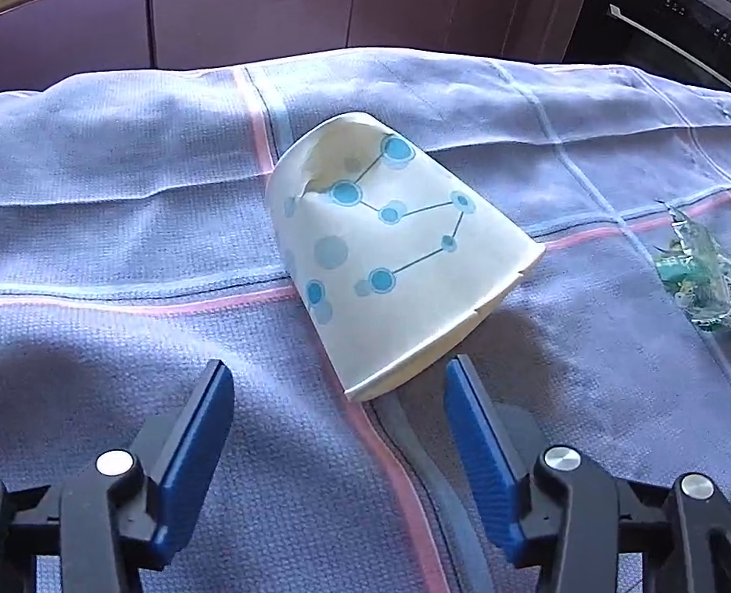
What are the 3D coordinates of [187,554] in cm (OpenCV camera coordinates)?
(-4.6, 7.1, 11.0)

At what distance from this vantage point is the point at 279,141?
0.683ft

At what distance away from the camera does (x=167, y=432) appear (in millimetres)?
88

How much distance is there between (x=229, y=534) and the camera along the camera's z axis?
114 mm

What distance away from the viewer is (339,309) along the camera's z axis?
5.29 inches

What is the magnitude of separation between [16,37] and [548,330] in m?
0.490

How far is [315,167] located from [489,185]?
112mm

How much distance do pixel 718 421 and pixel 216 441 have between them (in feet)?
0.653

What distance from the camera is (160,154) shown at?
0.191 metres

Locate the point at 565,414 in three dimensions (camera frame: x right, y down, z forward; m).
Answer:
(0.072, 0.044, 0.159)

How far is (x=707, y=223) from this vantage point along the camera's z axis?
0.814ft

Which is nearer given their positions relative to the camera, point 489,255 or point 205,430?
point 205,430

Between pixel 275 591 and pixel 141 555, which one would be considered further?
pixel 275 591

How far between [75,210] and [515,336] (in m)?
0.180

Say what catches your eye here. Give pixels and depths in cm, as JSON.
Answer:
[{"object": "cup", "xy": [392, 255], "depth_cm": 13.7}, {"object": "cloth", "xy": [20, 226], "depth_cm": 15.4}, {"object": "black oven", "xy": [693, 14], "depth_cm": 100.8}]

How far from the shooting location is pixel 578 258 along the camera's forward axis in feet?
0.680

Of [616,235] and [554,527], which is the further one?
[616,235]

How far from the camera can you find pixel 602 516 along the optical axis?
65 millimetres
